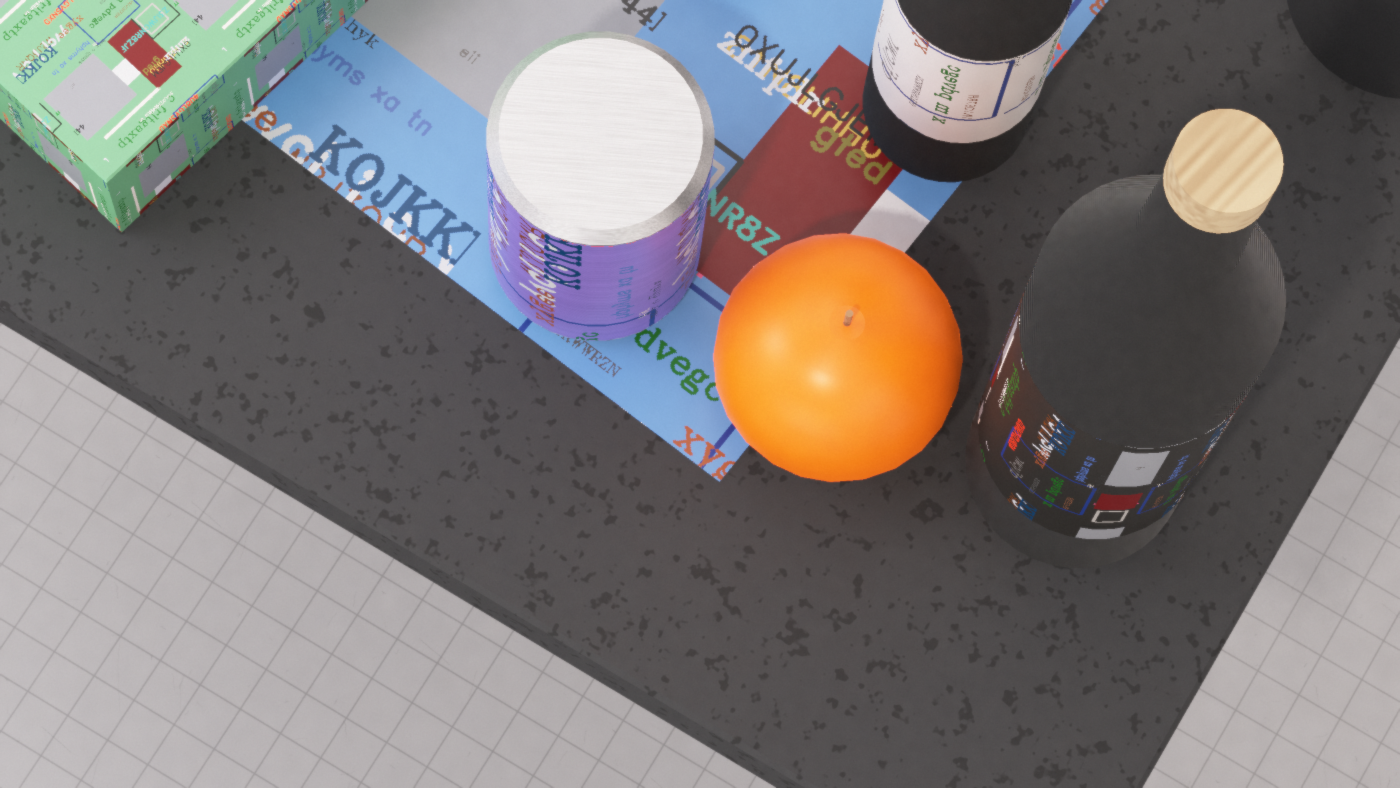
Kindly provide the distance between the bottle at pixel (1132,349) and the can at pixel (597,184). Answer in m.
Around 0.20 meters
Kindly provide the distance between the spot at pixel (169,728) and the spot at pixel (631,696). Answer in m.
Around 0.88 meters
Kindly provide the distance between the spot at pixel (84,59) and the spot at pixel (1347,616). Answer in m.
Around 1.10 meters
